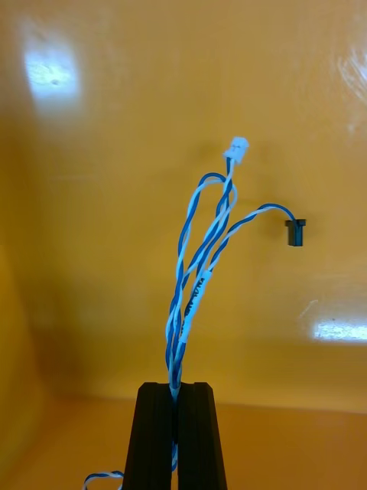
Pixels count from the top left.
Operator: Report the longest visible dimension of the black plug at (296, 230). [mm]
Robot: 11 millimeters.
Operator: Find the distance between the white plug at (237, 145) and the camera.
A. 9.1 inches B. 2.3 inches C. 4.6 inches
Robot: C
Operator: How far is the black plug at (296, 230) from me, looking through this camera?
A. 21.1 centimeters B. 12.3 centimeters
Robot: B
